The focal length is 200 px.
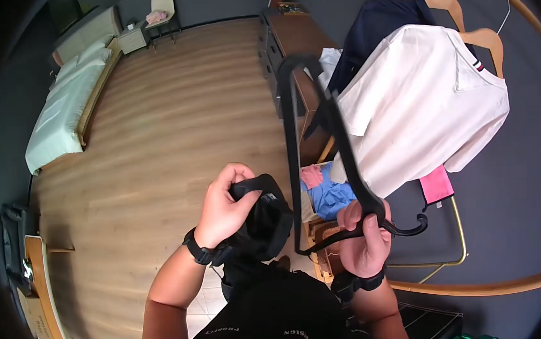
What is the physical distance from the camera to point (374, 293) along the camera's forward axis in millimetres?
258

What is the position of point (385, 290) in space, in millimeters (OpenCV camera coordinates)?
(206, 221, 260)

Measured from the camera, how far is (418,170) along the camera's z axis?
52.9 cm

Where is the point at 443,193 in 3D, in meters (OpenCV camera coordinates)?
(0.634, 0.086, 0.502)

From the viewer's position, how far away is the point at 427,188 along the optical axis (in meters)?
0.59

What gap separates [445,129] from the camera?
0.36 metres

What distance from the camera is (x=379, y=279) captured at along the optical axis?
0.813 feet

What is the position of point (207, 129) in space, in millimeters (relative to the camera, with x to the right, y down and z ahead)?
(-470, -295, 1385)

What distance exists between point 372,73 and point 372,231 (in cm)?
30.1

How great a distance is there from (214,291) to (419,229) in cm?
133.5

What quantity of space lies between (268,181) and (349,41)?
37.9 cm

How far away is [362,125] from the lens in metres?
0.46

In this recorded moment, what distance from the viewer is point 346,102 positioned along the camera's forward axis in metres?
0.42

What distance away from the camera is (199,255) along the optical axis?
0.889ft

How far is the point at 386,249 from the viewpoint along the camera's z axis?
0.22 m

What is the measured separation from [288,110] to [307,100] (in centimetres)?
39.3

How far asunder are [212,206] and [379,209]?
9.18 inches
